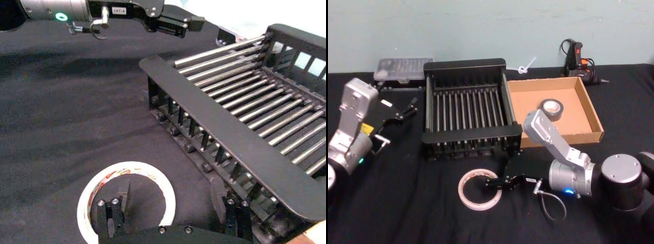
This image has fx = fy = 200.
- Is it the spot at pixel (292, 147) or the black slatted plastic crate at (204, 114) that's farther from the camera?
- the spot at pixel (292, 147)
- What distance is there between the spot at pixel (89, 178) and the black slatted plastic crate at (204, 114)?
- 14.5 cm
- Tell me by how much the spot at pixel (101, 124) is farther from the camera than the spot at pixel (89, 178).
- 6.1 cm
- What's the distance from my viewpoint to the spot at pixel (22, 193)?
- 20.7 cm
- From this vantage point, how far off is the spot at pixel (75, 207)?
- 19.7 cm
